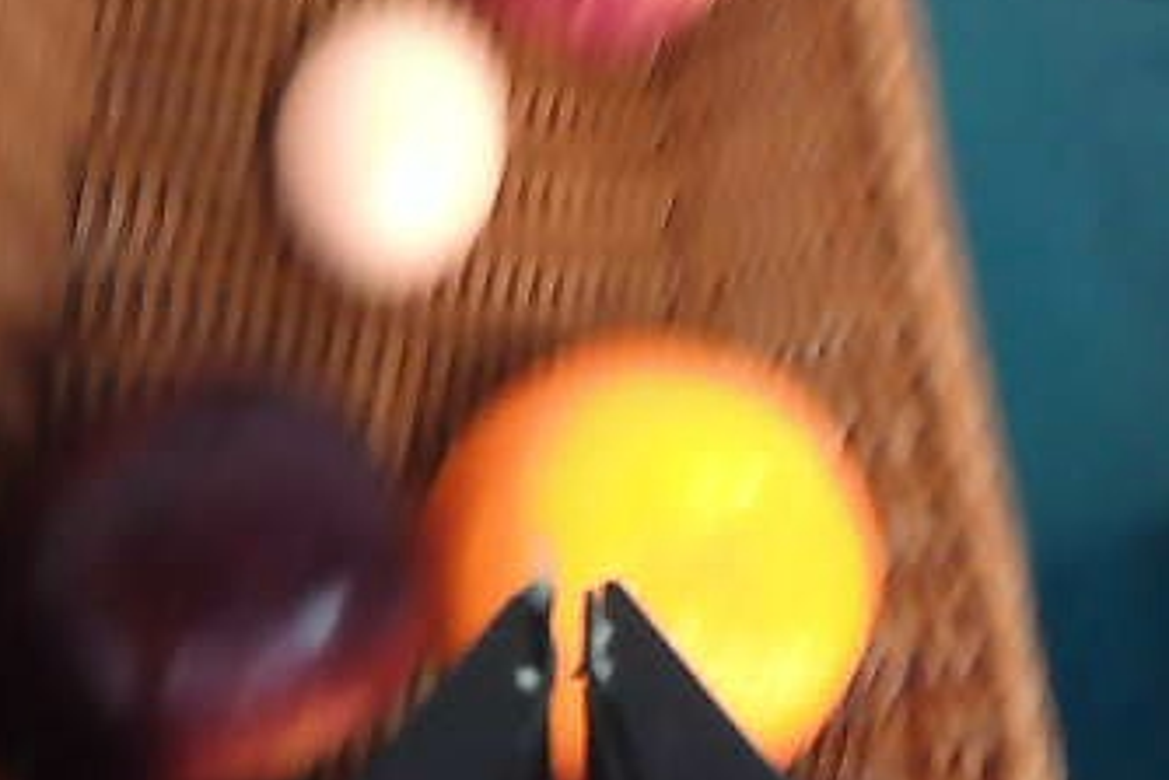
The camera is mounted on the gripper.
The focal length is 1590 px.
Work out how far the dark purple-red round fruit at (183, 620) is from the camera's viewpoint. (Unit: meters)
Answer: I'd estimate 0.217 meters.
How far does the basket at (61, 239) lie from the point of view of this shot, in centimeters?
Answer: 29.1 centimeters or so.
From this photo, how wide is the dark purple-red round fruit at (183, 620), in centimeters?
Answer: 6.4 centimeters wide.
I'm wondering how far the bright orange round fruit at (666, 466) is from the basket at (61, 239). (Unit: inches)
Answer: Just about 4.7 inches.
